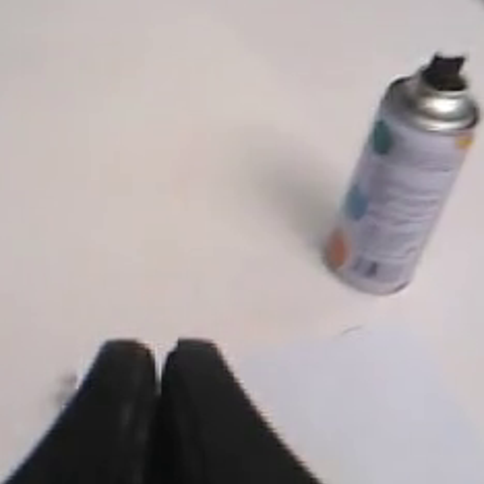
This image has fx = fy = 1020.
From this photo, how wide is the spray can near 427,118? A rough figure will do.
5 centimeters

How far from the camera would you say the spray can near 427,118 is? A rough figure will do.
58 centimeters

